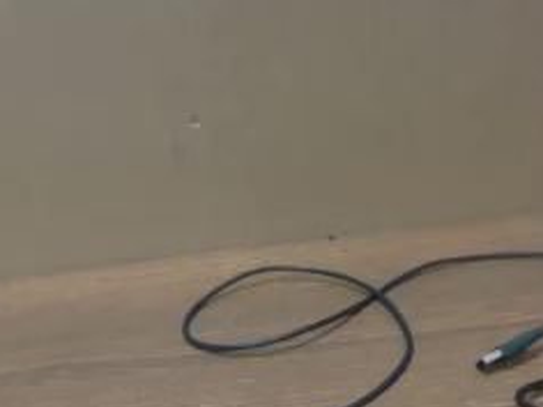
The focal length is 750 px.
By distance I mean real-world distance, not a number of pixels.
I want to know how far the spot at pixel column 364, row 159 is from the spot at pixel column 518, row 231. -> around 13.7 centimetres
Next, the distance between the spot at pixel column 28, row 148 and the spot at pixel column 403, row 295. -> around 31.4 centimetres
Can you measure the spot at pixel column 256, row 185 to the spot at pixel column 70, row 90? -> around 16.7 centimetres
